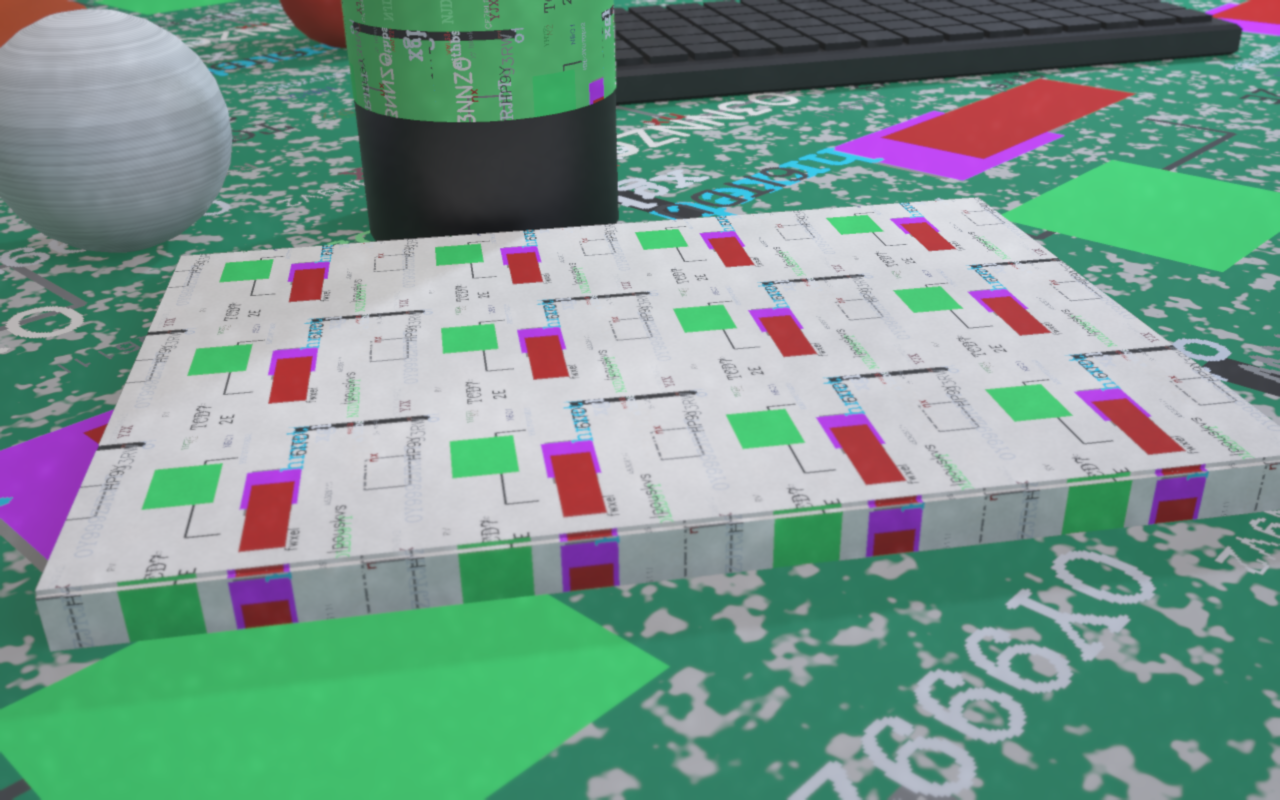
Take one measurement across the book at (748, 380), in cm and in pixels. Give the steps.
Real size ≈ 22.0 cm
Edge pixels: (94, 456), (1156, 333)
Apparent size = √((1156 − 94)² + (456 − 333)²) = 1069 px
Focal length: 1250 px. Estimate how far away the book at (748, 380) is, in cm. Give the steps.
Distance from the camera = focal length × real size / apparent size = 1250 × 22.0 / 1069 = 25.7 cm
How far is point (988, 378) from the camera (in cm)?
25.5
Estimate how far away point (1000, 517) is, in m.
0.220
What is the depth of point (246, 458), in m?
0.231
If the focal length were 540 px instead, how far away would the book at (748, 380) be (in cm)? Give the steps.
Distance from the camera = focal length × real size / apparent size = 540 × 22.0 / 1069 = 11.1 cm
